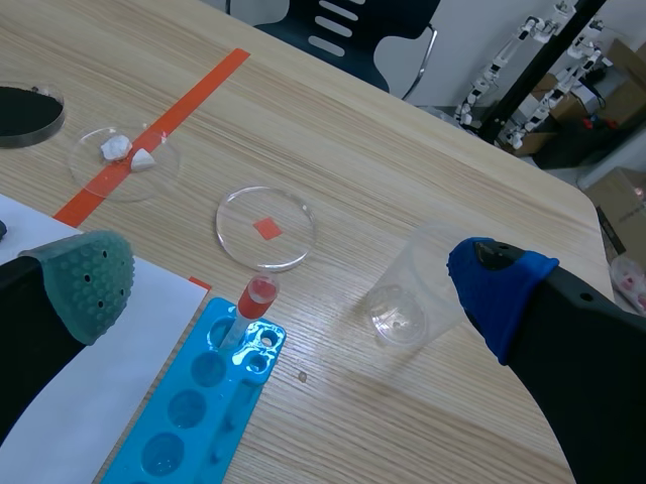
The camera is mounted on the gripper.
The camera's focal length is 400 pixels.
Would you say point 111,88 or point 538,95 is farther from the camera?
Point 538,95, by depth.
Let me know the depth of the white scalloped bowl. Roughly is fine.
I can't spot any white scalloped bowl.
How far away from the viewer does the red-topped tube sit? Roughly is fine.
That's 6 inches.
